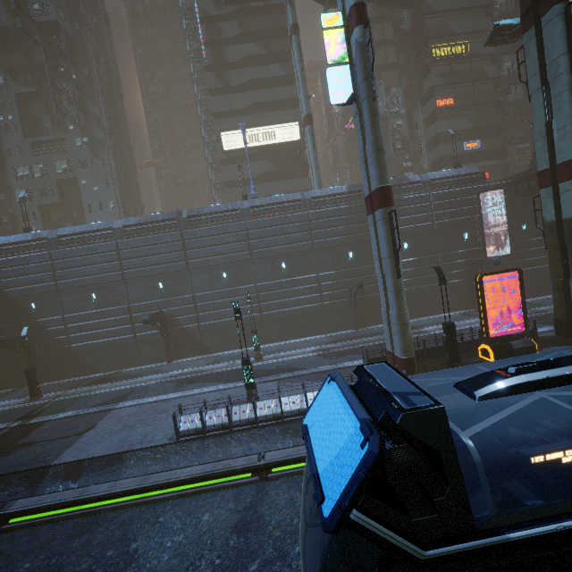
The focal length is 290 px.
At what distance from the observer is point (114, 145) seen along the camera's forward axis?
139ft

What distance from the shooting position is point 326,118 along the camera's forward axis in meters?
59.9

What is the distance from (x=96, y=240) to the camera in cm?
2678

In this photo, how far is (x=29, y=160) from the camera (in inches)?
1537

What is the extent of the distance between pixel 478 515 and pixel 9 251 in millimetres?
36496

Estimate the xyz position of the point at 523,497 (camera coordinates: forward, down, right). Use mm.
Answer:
(4137, 3057, 3432)

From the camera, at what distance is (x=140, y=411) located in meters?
16.7

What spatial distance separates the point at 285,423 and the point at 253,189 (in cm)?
2208

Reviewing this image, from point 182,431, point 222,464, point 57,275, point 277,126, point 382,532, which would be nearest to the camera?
point 382,532

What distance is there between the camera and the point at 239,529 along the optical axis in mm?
9086

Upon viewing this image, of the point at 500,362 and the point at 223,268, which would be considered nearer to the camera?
the point at 500,362

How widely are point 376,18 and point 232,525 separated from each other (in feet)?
174

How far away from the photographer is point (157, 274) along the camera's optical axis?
87.8 feet

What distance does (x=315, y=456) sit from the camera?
4.59m

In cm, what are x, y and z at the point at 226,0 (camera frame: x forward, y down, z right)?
(3516, -3510, -731)

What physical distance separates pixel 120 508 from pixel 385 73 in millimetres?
49571

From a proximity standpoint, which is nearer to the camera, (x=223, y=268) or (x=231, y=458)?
(x=231, y=458)

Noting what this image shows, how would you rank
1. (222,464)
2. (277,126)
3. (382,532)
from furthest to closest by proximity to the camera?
1. (277,126)
2. (222,464)
3. (382,532)

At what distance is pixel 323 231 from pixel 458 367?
16266mm

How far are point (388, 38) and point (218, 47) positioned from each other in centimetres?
2238

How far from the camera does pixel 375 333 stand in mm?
25172

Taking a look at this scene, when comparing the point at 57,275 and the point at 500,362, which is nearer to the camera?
the point at 500,362

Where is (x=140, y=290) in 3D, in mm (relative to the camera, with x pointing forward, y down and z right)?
(26891, 462, -13655)
